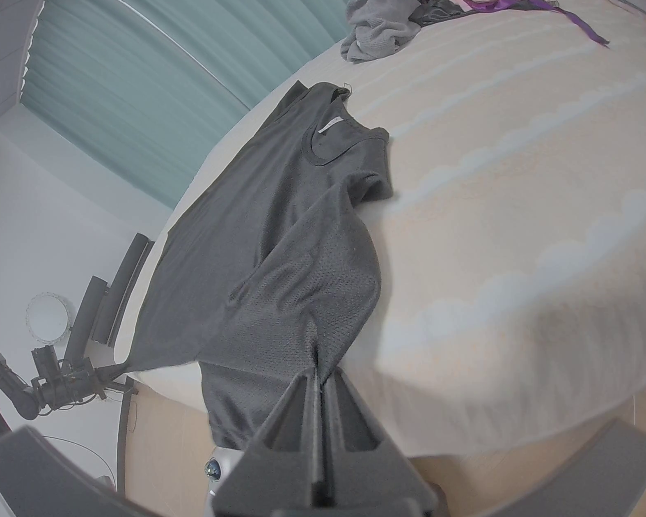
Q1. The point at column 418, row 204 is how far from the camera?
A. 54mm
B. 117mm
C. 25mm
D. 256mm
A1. B

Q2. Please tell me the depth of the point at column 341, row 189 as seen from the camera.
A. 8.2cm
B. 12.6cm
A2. B

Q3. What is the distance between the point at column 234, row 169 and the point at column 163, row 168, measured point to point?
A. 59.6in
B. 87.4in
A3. B

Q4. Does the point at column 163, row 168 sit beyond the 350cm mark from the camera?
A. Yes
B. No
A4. B

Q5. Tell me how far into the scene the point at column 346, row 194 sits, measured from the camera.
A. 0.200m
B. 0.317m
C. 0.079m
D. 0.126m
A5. D

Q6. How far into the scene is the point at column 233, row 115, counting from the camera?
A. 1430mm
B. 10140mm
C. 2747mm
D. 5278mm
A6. A

